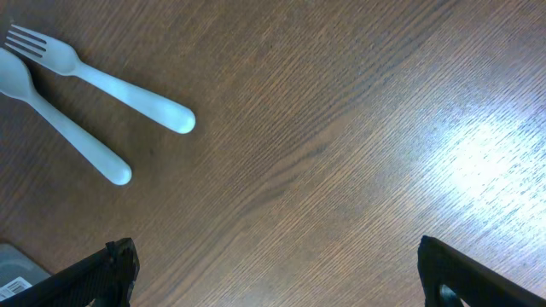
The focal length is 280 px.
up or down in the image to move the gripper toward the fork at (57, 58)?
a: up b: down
a
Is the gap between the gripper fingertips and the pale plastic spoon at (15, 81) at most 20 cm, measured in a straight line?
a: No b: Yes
a
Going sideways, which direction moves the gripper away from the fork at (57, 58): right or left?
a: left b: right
b
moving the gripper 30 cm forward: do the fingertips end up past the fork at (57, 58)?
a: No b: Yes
b
